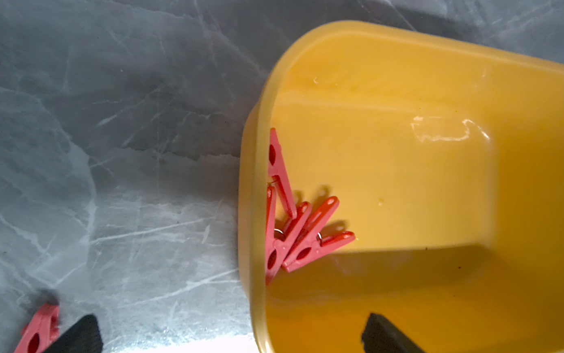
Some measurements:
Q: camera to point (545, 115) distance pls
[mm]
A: 217 mm
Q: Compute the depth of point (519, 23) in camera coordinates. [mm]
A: 287 mm
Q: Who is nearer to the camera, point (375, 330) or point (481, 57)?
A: Point (375, 330)
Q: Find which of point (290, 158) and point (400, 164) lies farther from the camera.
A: Point (400, 164)
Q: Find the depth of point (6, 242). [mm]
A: 121 mm
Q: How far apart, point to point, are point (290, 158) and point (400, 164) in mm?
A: 91 mm
